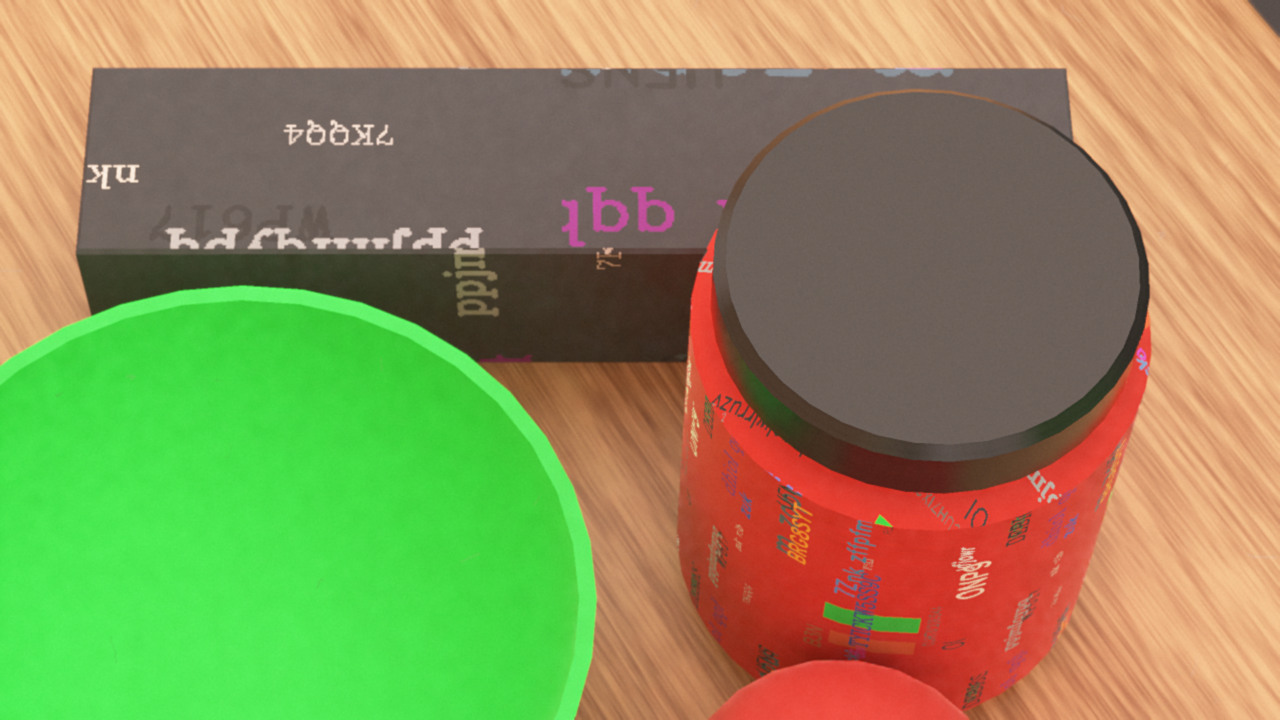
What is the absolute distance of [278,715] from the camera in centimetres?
58.0

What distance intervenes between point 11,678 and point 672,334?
0.143 metres

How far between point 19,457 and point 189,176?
63 millimetres

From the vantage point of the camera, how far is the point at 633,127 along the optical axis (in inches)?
23.67

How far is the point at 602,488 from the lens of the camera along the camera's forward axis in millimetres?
610

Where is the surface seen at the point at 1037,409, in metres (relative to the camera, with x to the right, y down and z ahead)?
(0.064, 0.008, 0.500)

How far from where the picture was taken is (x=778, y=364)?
0.503 m

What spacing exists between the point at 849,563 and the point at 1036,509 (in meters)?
0.034

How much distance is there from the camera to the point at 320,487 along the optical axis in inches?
23.36

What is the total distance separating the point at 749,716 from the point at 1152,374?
0.451ft

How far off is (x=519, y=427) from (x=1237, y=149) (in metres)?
0.183

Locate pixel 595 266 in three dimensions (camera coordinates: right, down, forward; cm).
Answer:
(-0.8, -1.8, 59.1)

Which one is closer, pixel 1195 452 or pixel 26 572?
pixel 26 572

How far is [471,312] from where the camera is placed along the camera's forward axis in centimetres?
60.6

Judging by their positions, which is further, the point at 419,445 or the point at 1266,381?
the point at 1266,381

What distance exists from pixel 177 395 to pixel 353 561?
0.046 meters

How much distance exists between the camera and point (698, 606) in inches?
23.13

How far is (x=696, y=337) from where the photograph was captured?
528mm

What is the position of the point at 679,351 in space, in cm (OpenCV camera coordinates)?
(0.8, -0.2, 62.0)

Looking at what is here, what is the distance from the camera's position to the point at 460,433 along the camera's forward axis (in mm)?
575

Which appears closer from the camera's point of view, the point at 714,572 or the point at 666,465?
the point at 714,572
